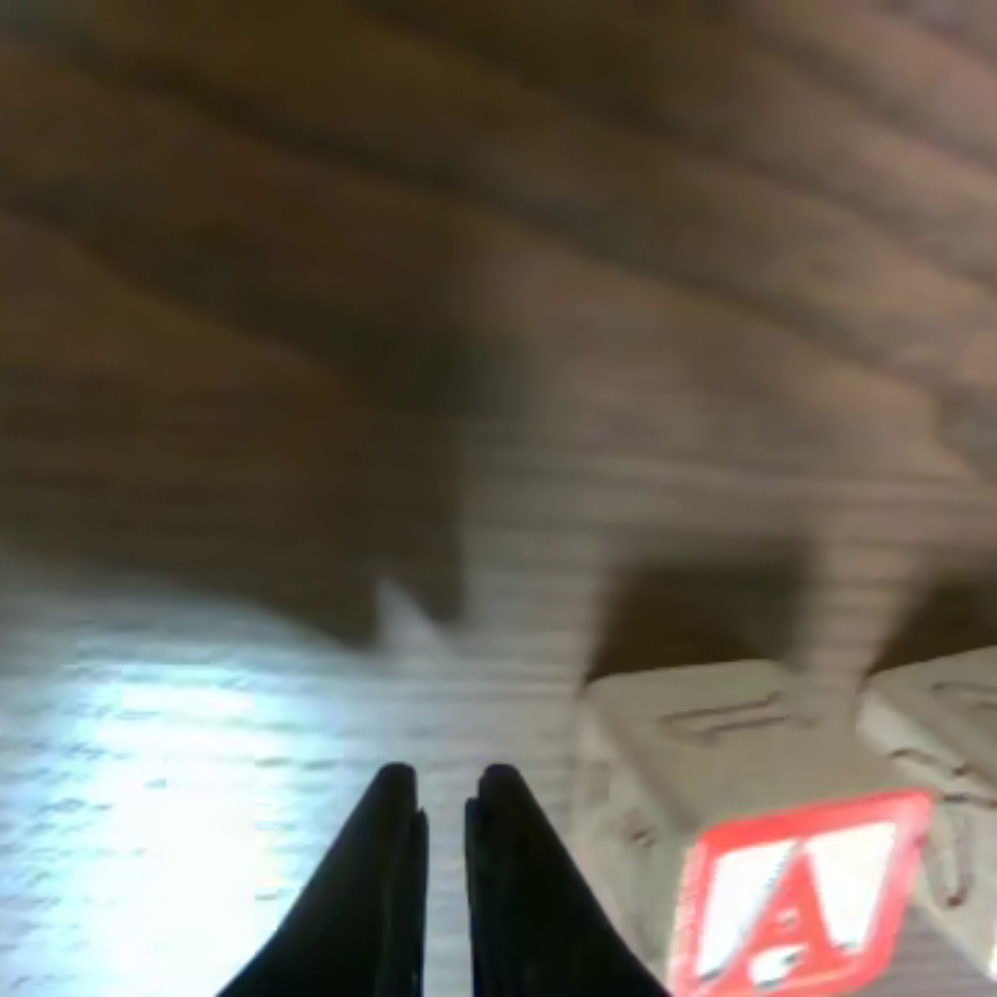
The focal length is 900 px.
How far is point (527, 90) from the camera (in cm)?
9.2
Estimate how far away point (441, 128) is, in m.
0.091
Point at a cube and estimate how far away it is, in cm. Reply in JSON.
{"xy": [749, 821], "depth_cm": 9.5}
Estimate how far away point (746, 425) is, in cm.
11.3
